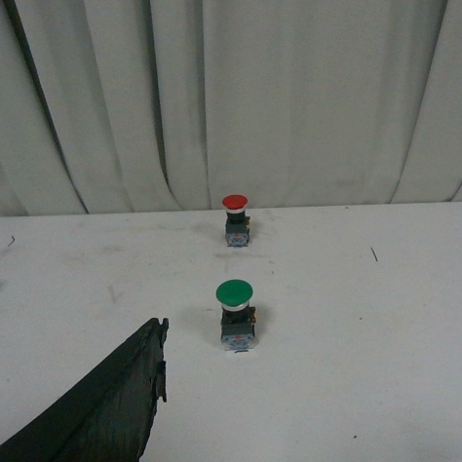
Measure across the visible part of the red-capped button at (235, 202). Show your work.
Physical span ≈ 3.7 cm
Edge pixels: (222, 202), (247, 202)
Span in pixels = 247 - 222 = 25 px
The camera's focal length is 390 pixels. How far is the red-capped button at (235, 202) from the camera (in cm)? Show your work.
Distance from the camera = focal length · physical span / span in pixels = 390 · 3.7 / 25 = 57.7 cm
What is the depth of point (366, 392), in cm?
38.3
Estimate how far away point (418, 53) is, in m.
0.570
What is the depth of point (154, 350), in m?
0.094
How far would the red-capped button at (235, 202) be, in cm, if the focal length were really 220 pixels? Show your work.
Distance from the camera = focal length · physical span / span in pixels = 220 · 3.7 / 25 = 32.6 cm
